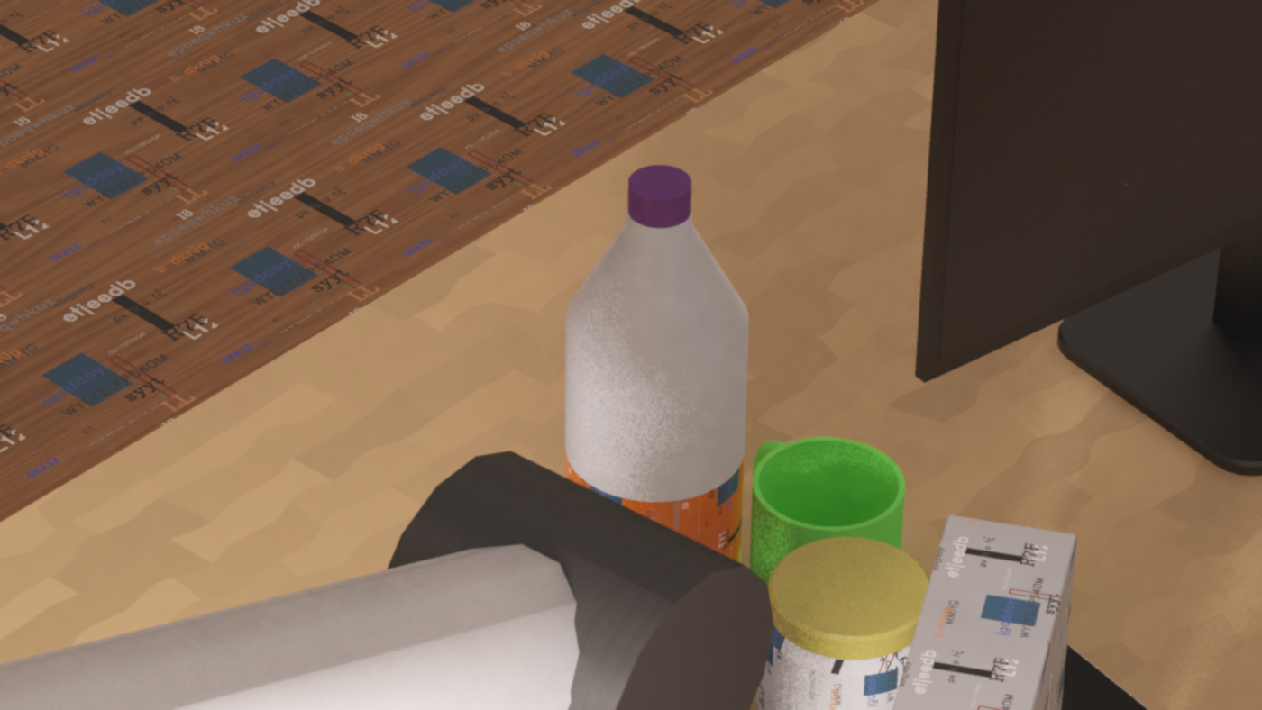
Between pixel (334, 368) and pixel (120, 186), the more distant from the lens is pixel (120, 186).
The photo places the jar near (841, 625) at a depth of 2.1 m.
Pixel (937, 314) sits 2.3 m from the camera.
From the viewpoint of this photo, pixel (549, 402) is 2.5 m away.
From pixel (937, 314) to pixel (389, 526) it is 0.3 m.
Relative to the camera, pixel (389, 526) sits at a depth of 2.4 m.
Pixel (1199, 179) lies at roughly 2.4 m from the camera.
